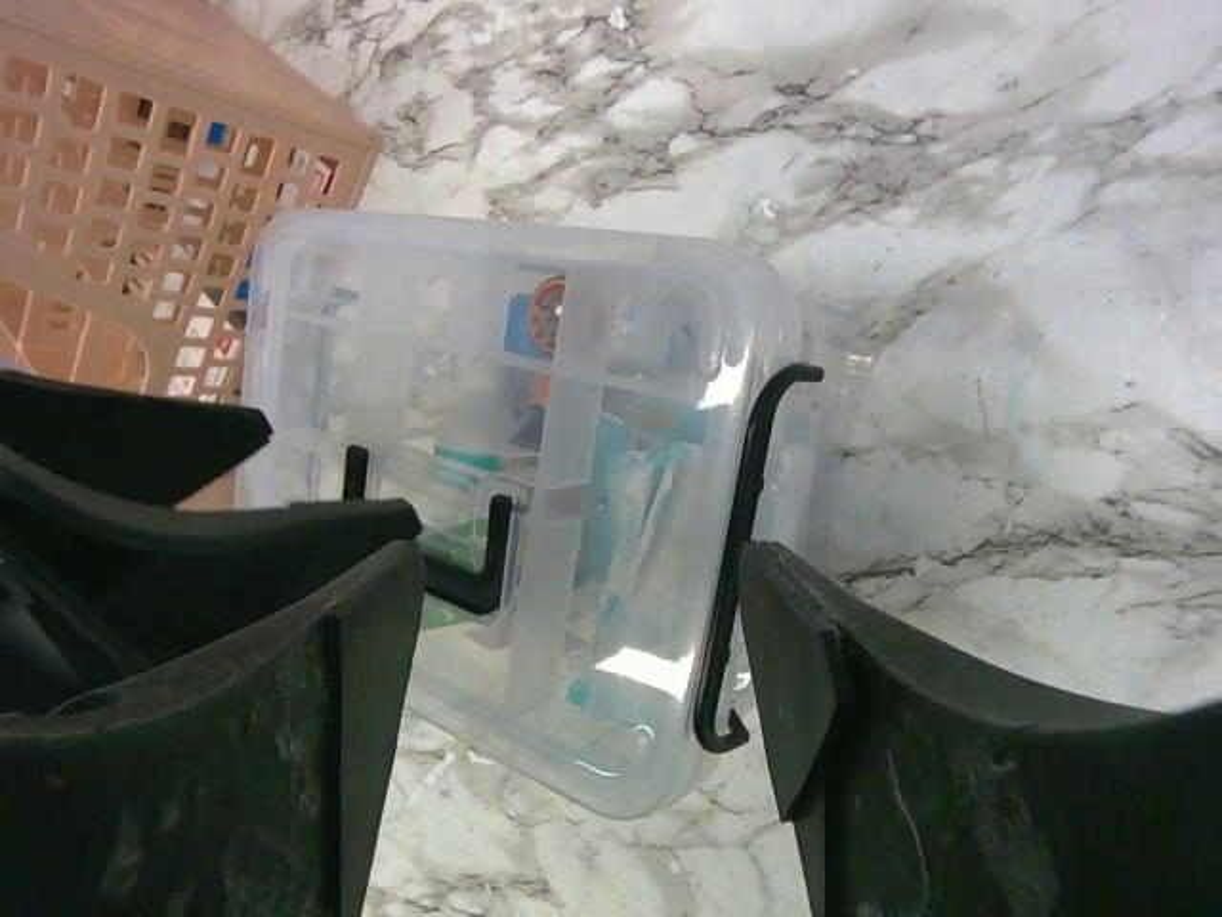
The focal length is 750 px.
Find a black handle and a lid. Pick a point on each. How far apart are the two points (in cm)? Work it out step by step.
Black handle: at (749, 482), depth ≈ 19.1 cm
Lid: at (569, 373), depth ≈ 22.2 cm
Difference in the image plane ≈ 5.7 cm
Depth difference = 22.2 - 19.1 = 3.1 cm
Straight-line distance = sqrt(difference in the image plane^2 + depth difference^2) = sqrt(5.7^2 + 3.1^2) = 6.5 cm
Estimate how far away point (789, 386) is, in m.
0.190
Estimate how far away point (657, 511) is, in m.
0.207
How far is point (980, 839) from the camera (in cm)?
6.0
